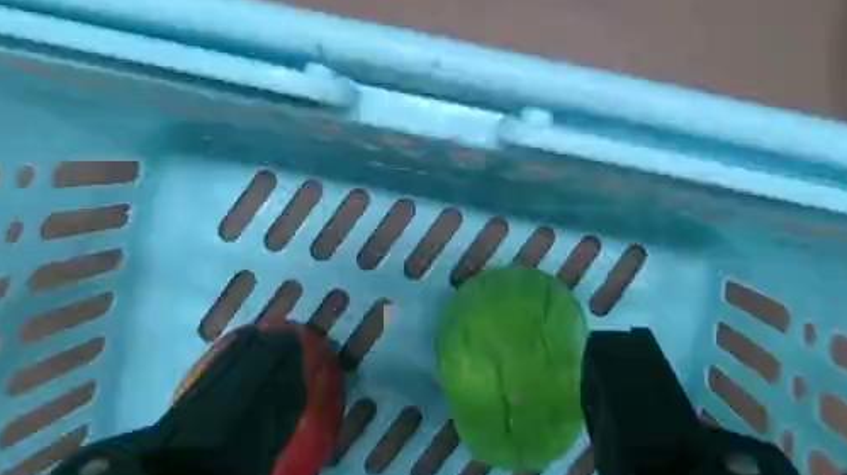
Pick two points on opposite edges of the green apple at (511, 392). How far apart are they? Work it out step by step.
True span ~ 7.7 cm
Edges: (511, 267), (511, 472)
Span in pixels = 472 - 267 = 205 px
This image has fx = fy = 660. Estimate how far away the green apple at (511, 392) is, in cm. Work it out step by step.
Distance from the camera = focal length * true span / span in pixels = 660 * 7.7 / 205 = 24.8 cm
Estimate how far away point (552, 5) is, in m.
0.306
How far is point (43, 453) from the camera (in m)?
0.255
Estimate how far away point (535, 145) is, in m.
0.130
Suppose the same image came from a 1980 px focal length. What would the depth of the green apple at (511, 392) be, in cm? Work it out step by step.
Distance from the camera = focal length * true span / span in pixels = 1980 * 7.7 / 205 = 74.4 cm
